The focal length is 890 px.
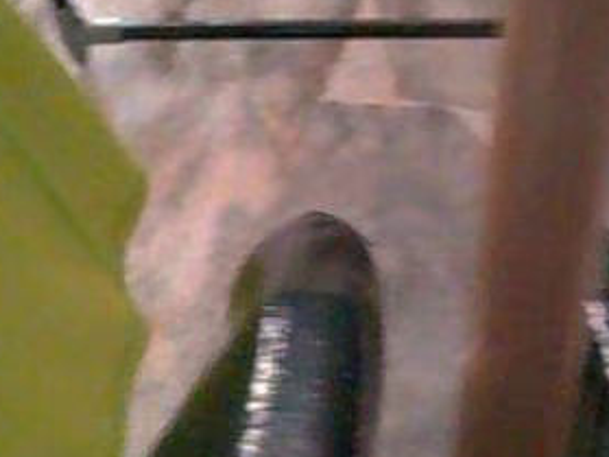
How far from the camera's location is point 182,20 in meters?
0.847

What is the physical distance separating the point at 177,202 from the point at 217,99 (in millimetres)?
103

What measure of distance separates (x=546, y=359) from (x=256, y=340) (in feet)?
0.070

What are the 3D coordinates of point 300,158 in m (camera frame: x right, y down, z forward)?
(-0.003, -0.064, 0.807)

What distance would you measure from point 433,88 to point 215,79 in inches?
7.98

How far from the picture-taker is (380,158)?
2.627 ft

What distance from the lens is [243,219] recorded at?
796 mm

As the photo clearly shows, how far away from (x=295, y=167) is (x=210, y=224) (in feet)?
0.298

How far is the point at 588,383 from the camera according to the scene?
0.216ft

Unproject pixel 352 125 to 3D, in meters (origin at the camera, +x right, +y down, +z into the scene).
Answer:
(0.044, -0.094, 0.811)

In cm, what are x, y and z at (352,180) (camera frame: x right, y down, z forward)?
(4.3, -4.4, 79.7)

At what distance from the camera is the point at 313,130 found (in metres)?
0.813

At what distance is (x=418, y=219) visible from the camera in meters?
0.783

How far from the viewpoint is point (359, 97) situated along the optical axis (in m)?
0.817

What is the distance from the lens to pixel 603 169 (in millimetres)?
59

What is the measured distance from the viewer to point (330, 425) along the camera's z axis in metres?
0.062
